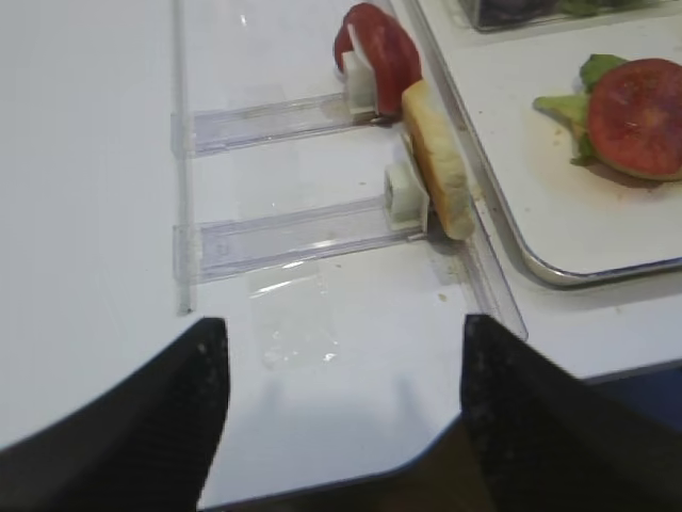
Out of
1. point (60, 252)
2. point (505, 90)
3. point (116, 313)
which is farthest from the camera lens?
point (505, 90)

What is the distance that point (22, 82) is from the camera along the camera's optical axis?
0.42 metres

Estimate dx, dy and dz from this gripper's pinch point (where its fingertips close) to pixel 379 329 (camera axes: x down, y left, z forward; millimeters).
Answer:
(27, -20, 171)

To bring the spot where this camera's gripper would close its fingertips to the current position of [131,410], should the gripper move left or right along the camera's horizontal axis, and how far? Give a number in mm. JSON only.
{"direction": "left", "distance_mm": 32}

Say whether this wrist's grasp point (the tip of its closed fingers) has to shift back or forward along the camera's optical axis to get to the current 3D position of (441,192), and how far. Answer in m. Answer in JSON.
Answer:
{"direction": "forward", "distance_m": 0.138}

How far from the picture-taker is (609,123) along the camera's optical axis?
1.061 feet

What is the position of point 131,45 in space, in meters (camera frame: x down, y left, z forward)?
(-0.156, 0.176, 0.441)

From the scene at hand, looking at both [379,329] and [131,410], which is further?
[379,329]

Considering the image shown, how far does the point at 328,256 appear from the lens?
1.048ft

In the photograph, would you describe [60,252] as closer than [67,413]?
No

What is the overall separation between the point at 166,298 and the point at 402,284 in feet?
0.46

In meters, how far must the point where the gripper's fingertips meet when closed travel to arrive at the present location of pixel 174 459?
0.05

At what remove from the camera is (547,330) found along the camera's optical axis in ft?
0.95

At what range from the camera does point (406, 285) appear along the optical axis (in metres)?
0.31

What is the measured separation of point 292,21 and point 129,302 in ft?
0.90

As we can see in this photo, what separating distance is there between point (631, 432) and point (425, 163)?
0.21 metres

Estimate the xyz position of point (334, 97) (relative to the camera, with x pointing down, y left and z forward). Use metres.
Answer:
(-0.101, 0.006, 0.395)

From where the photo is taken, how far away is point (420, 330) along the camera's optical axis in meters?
0.29

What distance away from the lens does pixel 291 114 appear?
0.39m

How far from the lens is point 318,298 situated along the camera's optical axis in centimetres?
30.5

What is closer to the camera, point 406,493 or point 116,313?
point 406,493

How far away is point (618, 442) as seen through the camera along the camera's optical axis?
6.7 cm

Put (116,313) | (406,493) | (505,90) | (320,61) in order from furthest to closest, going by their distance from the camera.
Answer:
(320,61), (505,90), (116,313), (406,493)

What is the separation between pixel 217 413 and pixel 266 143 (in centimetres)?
28.3

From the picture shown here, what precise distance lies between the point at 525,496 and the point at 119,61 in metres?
0.44

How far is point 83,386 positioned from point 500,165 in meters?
0.28

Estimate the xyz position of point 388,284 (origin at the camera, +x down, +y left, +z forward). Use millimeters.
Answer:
(31, -27, 307)
